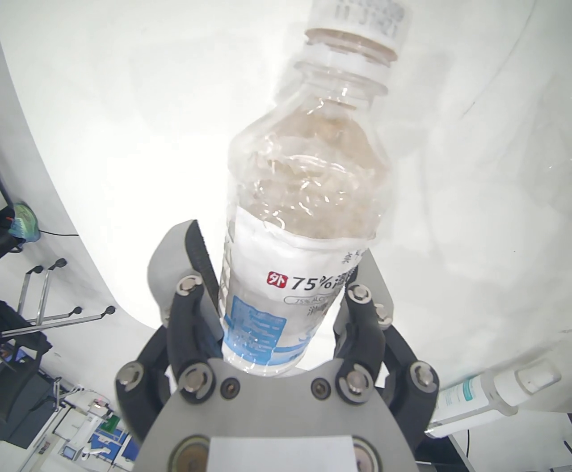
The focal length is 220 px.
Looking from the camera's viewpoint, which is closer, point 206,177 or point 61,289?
point 206,177

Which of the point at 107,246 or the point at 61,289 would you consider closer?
the point at 107,246

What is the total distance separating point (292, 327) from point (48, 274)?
6.589ft

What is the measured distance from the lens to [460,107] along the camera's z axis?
0.088m

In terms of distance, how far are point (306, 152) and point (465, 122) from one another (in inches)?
3.22

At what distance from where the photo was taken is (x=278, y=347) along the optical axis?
11.0 centimetres

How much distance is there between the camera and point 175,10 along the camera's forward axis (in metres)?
0.088

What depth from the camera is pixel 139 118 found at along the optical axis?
120 mm

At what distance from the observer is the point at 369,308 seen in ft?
0.286

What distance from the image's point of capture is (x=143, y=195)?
15.1 cm

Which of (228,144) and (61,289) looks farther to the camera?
(61,289)

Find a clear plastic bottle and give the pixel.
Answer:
[308, 188]

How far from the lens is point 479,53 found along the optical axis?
0.248 ft

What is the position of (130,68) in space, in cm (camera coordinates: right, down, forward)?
(-7.8, -8.9, 10.5)

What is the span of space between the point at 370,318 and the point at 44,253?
6.932 ft

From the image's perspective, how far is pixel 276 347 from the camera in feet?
0.360

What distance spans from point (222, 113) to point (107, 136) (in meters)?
0.082

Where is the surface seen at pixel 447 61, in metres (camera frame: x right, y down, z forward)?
(0.070, -0.073, 0.080)
